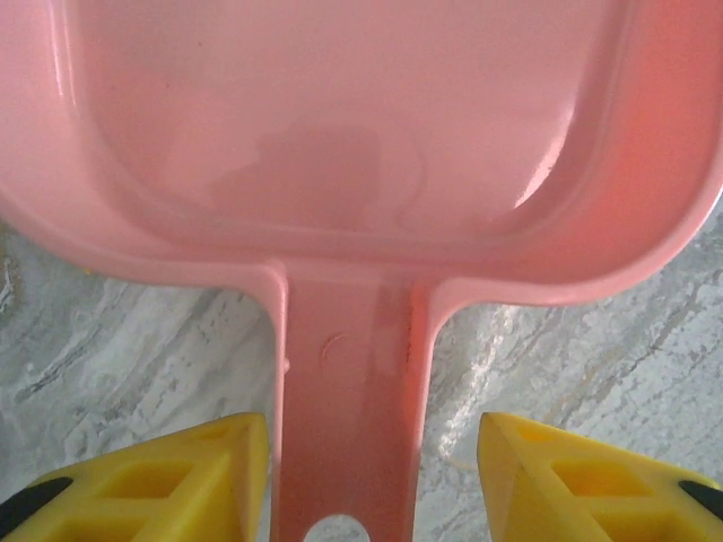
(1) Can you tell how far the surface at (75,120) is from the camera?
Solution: 9.1 cm.
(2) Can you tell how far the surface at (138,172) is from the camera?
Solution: 9.7 cm.
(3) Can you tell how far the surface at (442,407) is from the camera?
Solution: 11.5 cm.
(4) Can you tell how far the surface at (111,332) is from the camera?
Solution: 10.3 cm.
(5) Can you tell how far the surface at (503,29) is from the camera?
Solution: 10.1 cm.
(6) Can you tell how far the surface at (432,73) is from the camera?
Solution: 10.1 cm.
